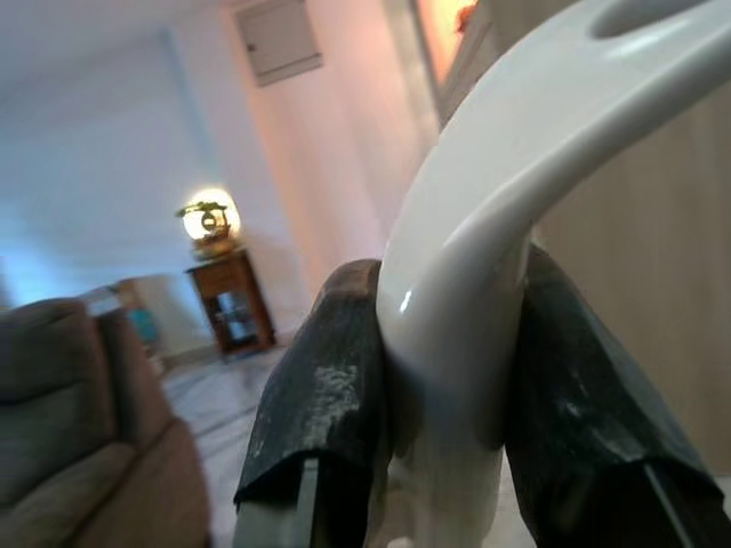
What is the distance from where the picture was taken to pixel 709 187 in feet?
3.076

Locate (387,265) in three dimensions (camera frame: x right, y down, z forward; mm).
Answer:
(3, 0, 65)

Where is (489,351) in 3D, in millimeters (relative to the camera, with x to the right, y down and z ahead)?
(16, 11, 62)

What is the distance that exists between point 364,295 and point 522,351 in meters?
0.024

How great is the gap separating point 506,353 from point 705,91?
0.040 metres

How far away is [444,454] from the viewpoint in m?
0.074

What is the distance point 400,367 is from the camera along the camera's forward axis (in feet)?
0.211

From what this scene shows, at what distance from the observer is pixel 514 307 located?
6.1cm

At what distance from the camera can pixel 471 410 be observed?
0.221 ft

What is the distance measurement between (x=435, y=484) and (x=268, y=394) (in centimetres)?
3.7

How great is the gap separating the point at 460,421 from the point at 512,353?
1.3 cm

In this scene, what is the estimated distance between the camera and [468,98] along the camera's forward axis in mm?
65

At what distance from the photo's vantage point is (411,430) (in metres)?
0.071

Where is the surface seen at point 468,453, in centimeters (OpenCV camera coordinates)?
(1.6, 3.0, 7.4)

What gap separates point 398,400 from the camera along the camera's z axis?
0.222 feet

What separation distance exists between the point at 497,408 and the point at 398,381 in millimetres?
16

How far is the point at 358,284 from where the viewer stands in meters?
0.071
